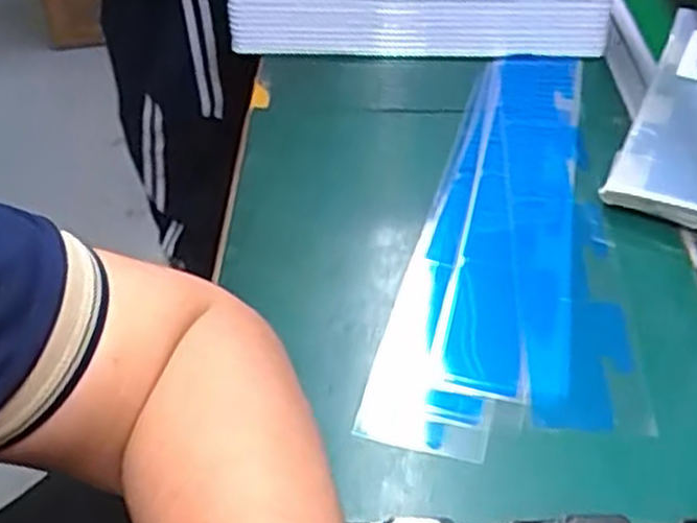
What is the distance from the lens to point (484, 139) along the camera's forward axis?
64.4 centimetres

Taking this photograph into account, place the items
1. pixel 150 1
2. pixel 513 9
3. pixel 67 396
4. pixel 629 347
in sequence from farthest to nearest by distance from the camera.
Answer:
pixel 150 1
pixel 513 9
pixel 629 347
pixel 67 396

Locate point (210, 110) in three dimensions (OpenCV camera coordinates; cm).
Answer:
(-19.6, -21.7, 118.8)

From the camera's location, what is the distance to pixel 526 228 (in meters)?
0.554

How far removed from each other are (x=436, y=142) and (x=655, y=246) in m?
0.183

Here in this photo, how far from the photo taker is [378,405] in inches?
19.98

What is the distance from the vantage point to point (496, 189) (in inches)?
22.92

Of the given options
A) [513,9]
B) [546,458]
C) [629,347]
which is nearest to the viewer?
[546,458]

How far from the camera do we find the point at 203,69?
1135 mm

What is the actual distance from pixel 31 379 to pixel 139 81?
3.002ft

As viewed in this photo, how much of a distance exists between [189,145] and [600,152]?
760mm

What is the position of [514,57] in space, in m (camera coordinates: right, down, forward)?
(0.145, -0.177, 0.707)

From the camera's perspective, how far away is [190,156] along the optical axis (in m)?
1.262

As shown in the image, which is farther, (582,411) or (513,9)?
(513,9)

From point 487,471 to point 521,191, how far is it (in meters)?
0.228

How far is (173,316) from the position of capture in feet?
1.239

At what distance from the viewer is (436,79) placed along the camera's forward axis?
70.7 centimetres

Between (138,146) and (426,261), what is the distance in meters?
0.884

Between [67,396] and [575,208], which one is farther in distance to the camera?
[575,208]

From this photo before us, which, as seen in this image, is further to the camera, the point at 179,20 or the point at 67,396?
the point at 179,20

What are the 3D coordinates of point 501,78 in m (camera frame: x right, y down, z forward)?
(0.130, -0.156, 0.693)

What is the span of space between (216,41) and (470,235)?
647 mm

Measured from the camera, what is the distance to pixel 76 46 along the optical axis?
2.159 metres
